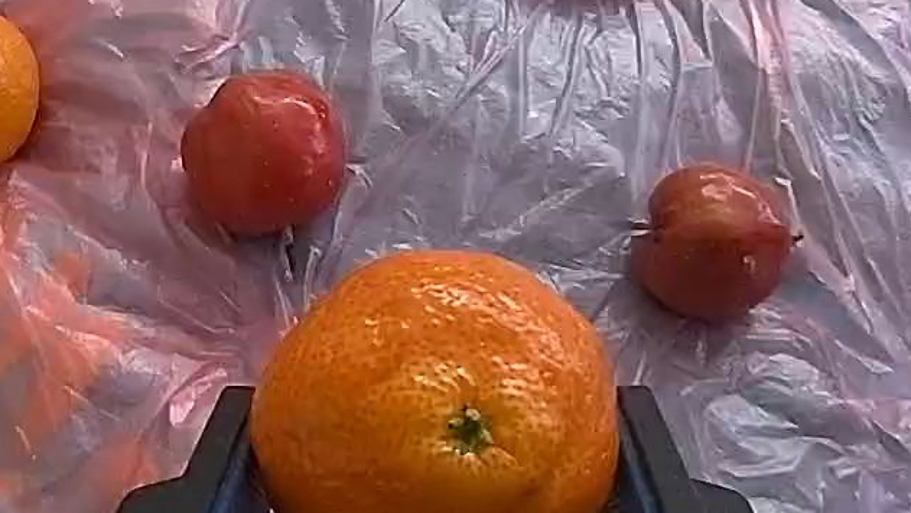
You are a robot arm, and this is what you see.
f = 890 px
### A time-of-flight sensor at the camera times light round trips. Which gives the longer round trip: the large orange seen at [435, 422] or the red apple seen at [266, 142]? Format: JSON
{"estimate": "the red apple"}

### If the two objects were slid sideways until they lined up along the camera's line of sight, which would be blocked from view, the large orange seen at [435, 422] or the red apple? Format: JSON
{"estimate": "the red apple"}

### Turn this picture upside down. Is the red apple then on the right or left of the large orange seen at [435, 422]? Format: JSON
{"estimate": "right"}

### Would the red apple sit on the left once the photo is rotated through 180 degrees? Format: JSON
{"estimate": "no"}

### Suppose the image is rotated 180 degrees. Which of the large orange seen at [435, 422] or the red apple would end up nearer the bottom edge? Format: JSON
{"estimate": "the red apple"}

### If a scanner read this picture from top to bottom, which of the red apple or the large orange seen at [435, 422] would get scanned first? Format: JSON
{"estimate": "the red apple"}

